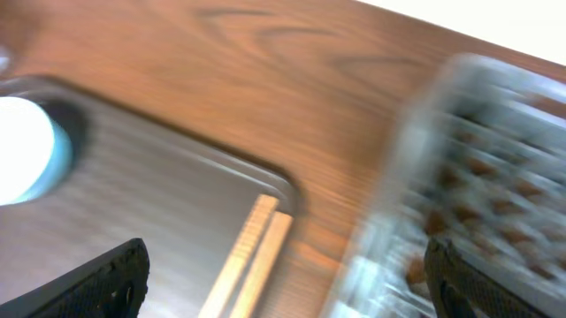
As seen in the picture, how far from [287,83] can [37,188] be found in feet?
0.997

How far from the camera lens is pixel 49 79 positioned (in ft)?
1.200

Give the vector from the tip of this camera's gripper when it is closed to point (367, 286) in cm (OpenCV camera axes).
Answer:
(6.7, 6.4, 12.5)

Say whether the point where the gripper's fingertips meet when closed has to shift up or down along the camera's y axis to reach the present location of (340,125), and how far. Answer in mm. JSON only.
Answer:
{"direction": "up", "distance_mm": 73}

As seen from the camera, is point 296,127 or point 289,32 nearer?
point 296,127

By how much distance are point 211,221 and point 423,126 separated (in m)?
0.232

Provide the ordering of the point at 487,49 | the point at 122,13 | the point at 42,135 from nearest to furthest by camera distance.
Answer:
1. the point at 42,135
2. the point at 487,49
3. the point at 122,13

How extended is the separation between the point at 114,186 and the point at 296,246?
0.218m

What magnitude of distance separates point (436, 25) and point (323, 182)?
0.258 metres

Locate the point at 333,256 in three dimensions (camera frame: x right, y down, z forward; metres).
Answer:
(0.057, 0.105, 0.303)

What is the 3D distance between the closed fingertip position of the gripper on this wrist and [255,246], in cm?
22.3

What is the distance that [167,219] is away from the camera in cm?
31.7

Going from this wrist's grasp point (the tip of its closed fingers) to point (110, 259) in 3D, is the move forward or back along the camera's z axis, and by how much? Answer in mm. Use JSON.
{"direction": "back", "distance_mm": 19}

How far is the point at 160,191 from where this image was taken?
12.80 inches

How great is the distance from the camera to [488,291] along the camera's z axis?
6.7 cm

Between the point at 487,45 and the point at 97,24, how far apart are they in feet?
1.689

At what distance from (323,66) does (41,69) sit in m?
0.366

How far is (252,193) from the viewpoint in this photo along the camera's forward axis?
0.323 meters

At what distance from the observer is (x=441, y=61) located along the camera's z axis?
1.177ft

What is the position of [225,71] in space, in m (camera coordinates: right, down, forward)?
(-0.069, -0.109, 0.363)

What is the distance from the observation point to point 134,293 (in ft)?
0.289

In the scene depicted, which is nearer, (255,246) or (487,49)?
(255,246)

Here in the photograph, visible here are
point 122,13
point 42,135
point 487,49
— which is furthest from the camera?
point 122,13

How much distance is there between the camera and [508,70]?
0.816 ft

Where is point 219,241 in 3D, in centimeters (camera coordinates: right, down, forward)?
(-6.5, 9.1, 31.0)

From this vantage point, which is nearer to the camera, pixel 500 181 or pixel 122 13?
pixel 500 181

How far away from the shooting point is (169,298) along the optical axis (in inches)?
11.64
